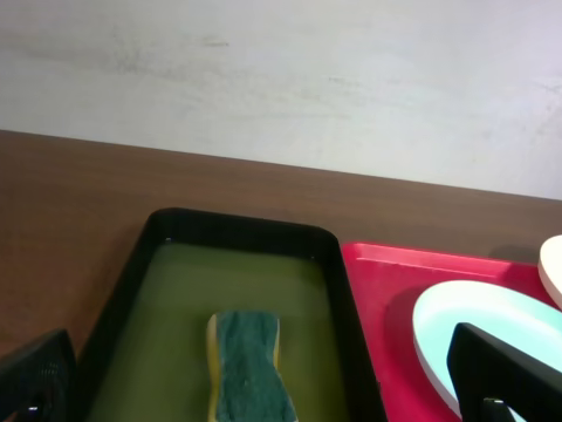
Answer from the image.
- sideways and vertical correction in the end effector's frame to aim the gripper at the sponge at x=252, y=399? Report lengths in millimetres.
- left 7 millimetres and down 134 millimetres
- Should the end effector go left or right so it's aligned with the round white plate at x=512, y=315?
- right
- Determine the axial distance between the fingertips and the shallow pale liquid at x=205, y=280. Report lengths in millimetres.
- 221 millimetres
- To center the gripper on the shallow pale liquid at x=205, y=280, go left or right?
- left
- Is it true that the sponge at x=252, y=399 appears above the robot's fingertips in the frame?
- no
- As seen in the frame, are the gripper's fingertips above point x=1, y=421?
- yes
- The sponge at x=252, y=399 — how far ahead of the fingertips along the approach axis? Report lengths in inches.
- 3.5 inches
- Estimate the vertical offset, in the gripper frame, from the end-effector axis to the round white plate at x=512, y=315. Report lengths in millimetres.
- down 184 millimetres
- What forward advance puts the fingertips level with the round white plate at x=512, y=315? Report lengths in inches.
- 8.6 inches
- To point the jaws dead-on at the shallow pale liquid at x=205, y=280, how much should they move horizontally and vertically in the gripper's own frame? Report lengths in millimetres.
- left 56 millimetres and down 143 millimetres
